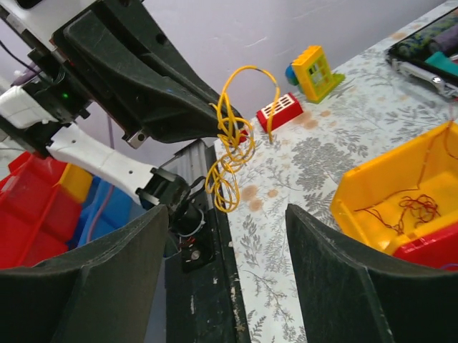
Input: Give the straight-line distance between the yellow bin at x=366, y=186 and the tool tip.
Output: 29.8cm
